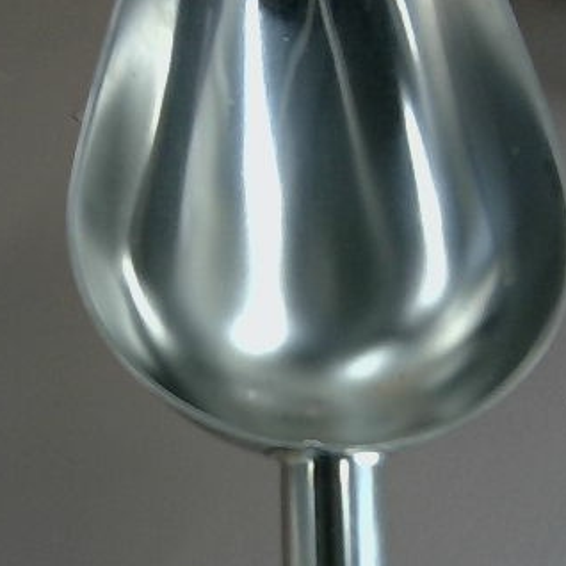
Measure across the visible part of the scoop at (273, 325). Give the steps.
Physical span ~ 7.8 cm
Endpoints: (98, 325), (552, 325)
Span in the image = 552 - 98 = 454 px
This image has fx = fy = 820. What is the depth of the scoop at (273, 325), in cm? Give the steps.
Depth = focal length * physical span / span in the image = 820 * 7.8 / 454 = 14.1 cm
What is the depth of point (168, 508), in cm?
31.0
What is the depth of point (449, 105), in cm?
14.1
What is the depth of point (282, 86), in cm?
13.2
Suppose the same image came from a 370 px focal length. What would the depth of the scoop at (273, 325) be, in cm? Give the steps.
Depth = focal length * physical span / span in the image = 370 * 7.8 / 454 = 6.4 cm
